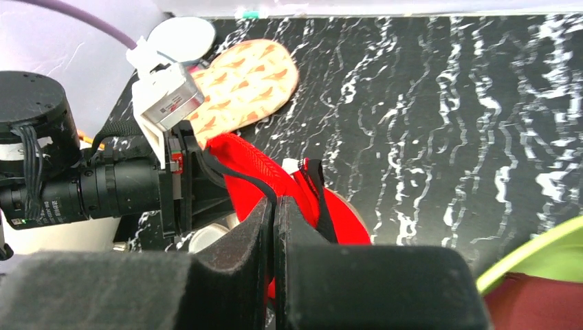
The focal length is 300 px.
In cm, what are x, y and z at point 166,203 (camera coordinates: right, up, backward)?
(-10.8, -3.0, -25.5)

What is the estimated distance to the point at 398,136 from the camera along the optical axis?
0.47 meters

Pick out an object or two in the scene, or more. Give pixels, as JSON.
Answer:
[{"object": "bra", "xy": [251, 172]}]

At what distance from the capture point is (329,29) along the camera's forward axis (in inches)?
23.58

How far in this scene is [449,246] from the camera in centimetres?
38.7

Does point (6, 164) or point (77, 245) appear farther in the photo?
point (77, 245)

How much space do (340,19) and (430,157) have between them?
0.34 m

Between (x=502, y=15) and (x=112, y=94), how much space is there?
0.84 meters

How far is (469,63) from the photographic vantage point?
478 millimetres

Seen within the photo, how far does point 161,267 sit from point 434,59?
0.57 metres

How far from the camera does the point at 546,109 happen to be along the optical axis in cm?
41.5

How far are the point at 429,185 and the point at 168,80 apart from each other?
1.202 feet

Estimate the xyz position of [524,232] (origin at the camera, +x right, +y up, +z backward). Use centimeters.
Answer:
(29.1, -8.0, -36.8)

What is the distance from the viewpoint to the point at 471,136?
43.3 centimetres

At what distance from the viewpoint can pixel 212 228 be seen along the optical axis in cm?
48.9

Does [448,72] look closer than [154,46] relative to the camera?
Yes

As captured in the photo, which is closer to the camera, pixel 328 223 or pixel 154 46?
pixel 328 223

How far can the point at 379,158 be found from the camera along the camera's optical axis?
0.46 metres
